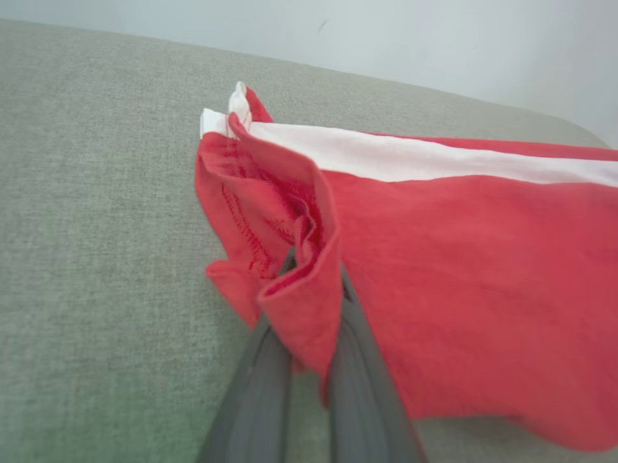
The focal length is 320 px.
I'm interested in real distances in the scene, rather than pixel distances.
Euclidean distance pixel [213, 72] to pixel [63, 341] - 211 millimetres
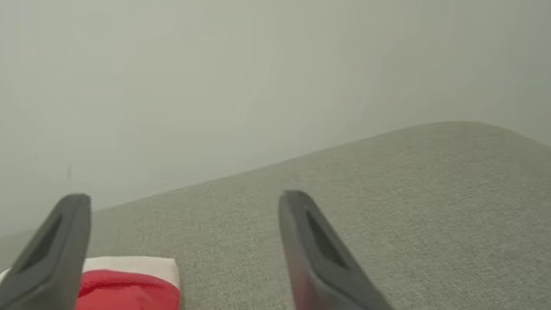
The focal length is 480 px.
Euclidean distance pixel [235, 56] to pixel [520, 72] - 383 millimetres
